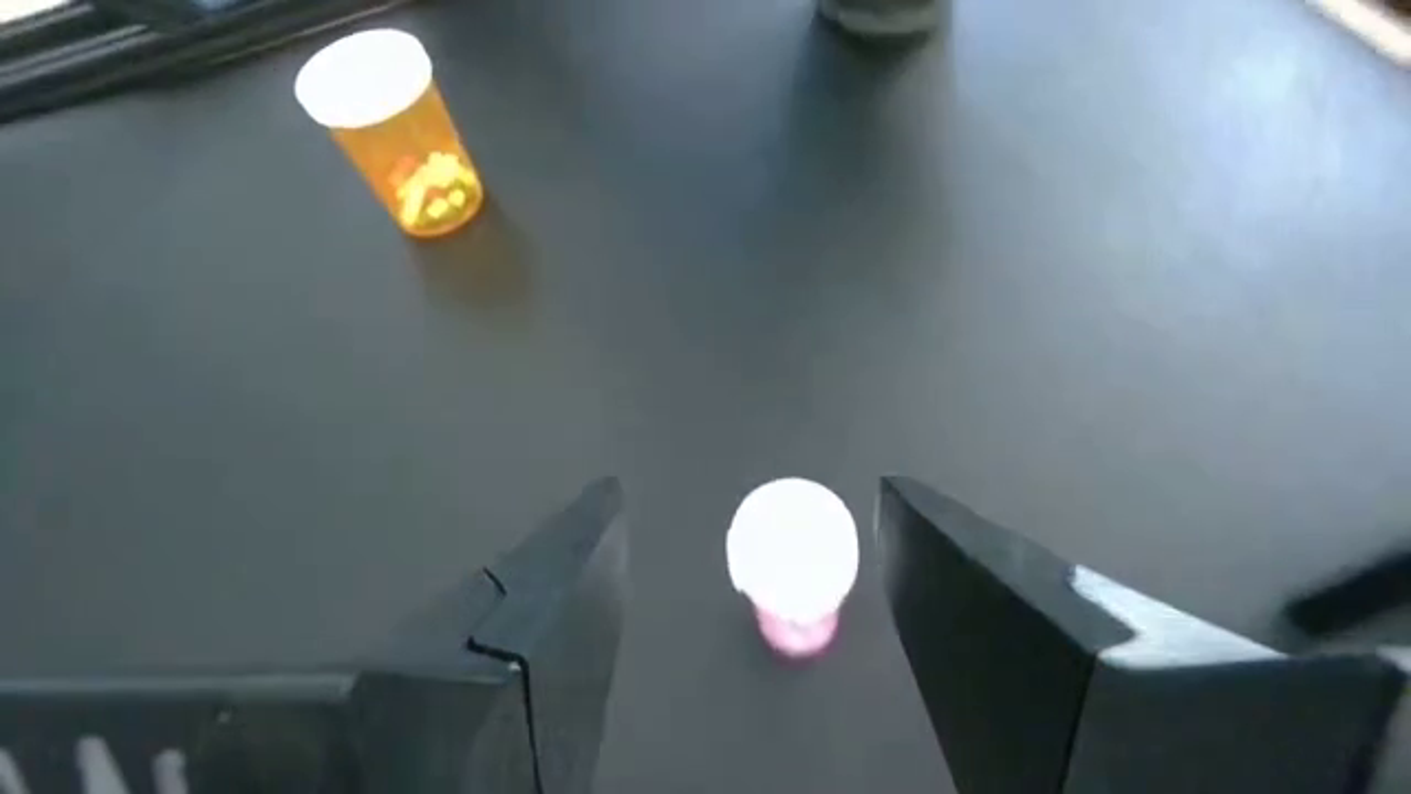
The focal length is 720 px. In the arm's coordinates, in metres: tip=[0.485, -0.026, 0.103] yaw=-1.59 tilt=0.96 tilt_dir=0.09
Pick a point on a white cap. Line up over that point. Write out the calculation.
White cap: pixel (788, 559)
Where the gripper would land: (789, 602)
Offset right in the picture: about 0.000 m
Offset up in the picture: about 0.008 m
Picture right, in the arm's axes = (cos(yaw), sin(yaw)) = (cos(-1.59), sin(-1.59)) = (-0.019, -1.000)
Picture up, in the arm's axes = (-sin(yaw), cos(yaw)) = (1.000, -0.019)
Move = offset right * picture right + offset up * picture up = 0.000 * (-0.019, -1.000) + 0.008 * (1.000, -0.019) = (0.008, 0.000) m
Goal = tip + move = (0.485, -0.026) + (0.008, 0.000) = (0.493, -0.026) m
Length of the move = sqrt(0.008^2 + 0.000^2) = 0.008 m
Lined up before the move (within 0.02 m)? 0.008 < 0.02, so yes
